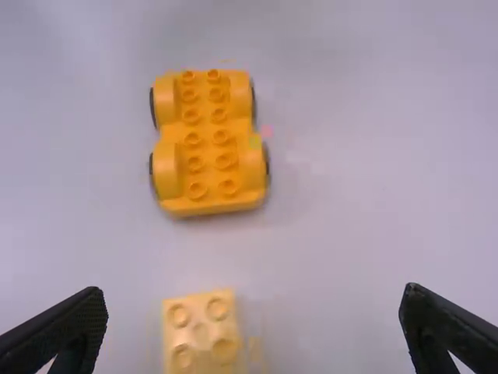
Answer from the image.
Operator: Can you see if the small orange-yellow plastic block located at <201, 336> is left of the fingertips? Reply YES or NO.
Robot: YES
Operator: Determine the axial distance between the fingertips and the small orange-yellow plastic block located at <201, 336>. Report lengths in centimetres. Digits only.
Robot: 1.7
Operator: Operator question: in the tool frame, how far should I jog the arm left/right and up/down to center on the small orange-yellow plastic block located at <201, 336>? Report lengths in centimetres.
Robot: 2.1 to the left, 3.7 down
